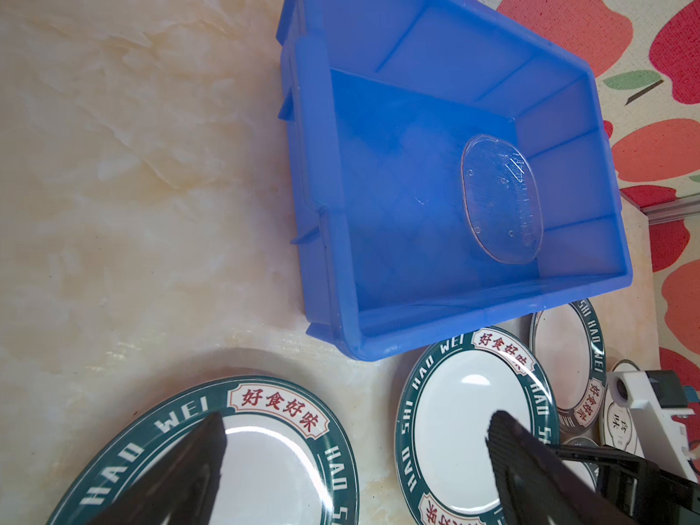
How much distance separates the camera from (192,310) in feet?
0.667

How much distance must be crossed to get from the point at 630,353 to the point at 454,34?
0.573 metres

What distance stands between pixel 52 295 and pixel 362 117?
25.7 cm

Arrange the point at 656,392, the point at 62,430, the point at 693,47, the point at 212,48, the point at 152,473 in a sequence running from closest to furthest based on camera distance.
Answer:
1. the point at 152,473
2. the point at 62,430
3. the point at 212,48
4. the point at 656,392
5. the point at 693,47

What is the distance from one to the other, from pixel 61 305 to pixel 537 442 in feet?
0.776

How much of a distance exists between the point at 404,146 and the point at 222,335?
234mm

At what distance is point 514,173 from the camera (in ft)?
1.215

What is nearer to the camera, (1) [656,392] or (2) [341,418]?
(2) [341,418]

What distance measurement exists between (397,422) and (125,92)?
30.3 centimetres

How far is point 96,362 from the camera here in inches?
7.01

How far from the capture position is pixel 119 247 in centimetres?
19.0

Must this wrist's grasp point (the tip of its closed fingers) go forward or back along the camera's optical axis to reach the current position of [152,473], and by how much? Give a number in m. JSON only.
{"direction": "back", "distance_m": 0.025}

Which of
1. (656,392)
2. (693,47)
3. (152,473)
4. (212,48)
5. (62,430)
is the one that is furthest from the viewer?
(693,47)

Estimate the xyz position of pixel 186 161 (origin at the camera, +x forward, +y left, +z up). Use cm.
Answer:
(21.3, 11.7, 6.8)

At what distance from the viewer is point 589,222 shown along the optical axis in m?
0.322

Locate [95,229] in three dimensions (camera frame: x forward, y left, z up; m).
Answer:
(0.185, 0.156, 0.019)

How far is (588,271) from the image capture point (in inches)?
12.88

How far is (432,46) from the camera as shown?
260 millimetres

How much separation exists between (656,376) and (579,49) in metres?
0.377

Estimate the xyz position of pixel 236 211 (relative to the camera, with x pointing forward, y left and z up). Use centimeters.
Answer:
(22.4, 8.6, 3.7)

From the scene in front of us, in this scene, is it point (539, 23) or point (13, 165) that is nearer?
point (13, 165)

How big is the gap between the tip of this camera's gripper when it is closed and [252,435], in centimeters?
14.4

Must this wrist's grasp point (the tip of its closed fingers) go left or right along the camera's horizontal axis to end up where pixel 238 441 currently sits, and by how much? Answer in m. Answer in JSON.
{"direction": "left", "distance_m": 0.077}

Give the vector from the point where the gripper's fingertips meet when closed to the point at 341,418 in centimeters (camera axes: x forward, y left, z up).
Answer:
(14.7, 0.9, -7.0)

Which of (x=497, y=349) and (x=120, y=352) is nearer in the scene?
(x=120, y=352)

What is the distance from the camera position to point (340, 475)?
22.3 cm

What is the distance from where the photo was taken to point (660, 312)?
0.613m
